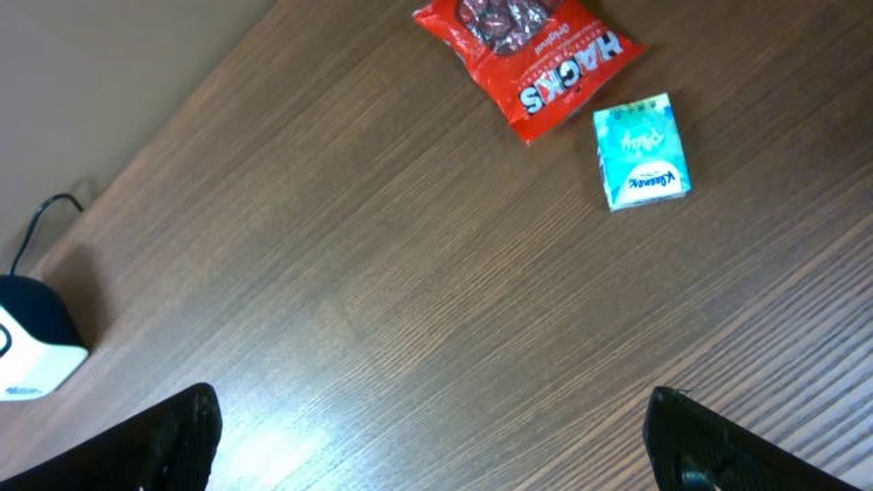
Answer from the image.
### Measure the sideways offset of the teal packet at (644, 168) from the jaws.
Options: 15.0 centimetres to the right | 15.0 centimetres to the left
15.0 centimetres to the right

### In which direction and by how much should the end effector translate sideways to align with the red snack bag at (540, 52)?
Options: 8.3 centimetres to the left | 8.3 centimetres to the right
8.3 centimetres to the right

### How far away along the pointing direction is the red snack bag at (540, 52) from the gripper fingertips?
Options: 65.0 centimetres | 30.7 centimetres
30.7 centimetres

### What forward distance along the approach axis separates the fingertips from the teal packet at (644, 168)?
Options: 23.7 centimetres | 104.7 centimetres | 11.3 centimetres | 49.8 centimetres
23.7 centimetres

